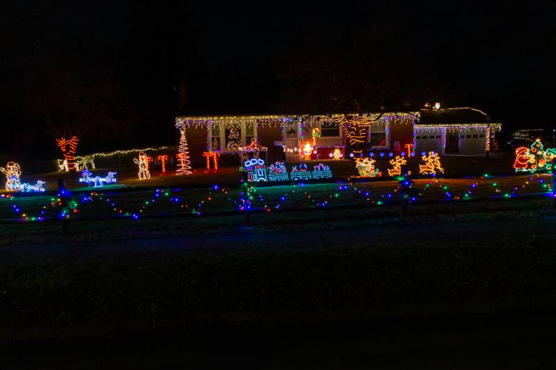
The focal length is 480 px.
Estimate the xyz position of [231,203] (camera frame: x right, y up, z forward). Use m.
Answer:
(-1.19, -0.48, 12.41)

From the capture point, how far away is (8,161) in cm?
2486

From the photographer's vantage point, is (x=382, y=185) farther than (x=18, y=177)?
No

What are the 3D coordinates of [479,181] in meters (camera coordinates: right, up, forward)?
(6.43, 0.11, 15.37)

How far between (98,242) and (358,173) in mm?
11558

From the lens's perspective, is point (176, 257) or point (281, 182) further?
point (281, 182)

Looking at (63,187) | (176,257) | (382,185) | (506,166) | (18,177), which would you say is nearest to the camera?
(176,257)

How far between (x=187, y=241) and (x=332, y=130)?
808 inches

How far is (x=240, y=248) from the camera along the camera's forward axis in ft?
24.6

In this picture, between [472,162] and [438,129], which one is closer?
[472,162]

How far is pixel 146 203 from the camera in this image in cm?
1281

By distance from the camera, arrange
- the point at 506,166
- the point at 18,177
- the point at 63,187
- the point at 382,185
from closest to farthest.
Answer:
the point at 63,187 → the point at 382,185 → the point at 18,177 → the point at 506,166

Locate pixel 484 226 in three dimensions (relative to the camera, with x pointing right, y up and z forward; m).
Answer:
(3.63, -0.73, 8.48)

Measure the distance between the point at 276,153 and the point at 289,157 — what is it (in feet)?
5.76

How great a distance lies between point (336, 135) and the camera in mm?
27547

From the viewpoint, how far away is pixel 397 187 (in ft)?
47.7

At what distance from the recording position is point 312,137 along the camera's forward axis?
27297 mm

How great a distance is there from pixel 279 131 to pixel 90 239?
18833mm

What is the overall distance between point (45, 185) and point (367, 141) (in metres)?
15.2

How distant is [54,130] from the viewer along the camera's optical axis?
1046 inches

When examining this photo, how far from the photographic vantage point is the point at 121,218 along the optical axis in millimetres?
9172

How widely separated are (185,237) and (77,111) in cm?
2042

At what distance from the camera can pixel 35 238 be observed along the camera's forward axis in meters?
8.77
